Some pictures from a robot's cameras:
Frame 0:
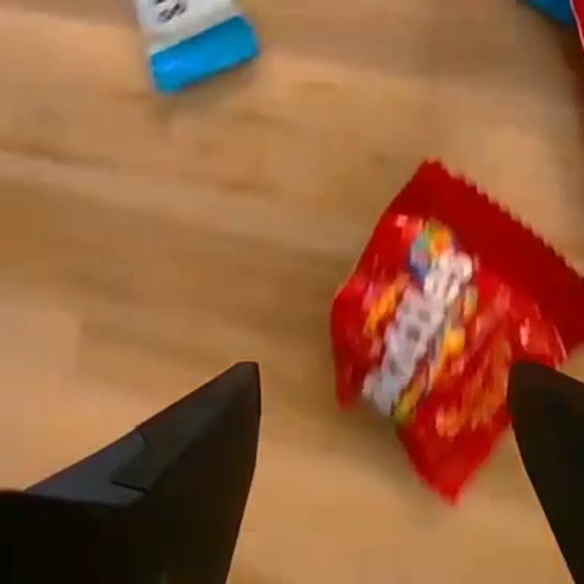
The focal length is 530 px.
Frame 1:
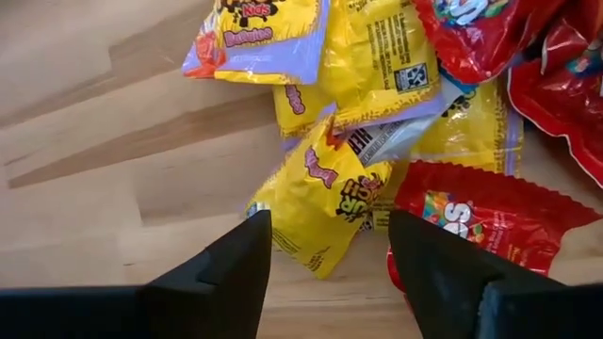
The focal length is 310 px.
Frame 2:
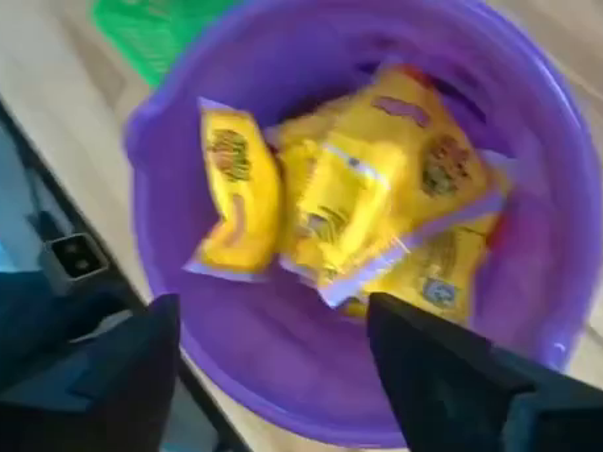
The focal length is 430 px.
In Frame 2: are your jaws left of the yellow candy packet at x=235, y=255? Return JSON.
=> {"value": false}
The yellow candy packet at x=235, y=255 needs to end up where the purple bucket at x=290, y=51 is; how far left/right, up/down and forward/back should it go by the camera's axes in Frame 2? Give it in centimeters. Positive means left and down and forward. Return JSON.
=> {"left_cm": -2.1, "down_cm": -7.7, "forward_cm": -3.0}
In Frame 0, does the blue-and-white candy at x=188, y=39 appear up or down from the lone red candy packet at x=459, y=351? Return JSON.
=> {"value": "up"}
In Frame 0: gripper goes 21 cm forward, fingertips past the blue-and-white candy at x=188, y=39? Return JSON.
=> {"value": true}
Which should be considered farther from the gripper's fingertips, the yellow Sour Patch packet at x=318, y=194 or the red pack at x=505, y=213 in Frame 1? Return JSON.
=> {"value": "red pack"}
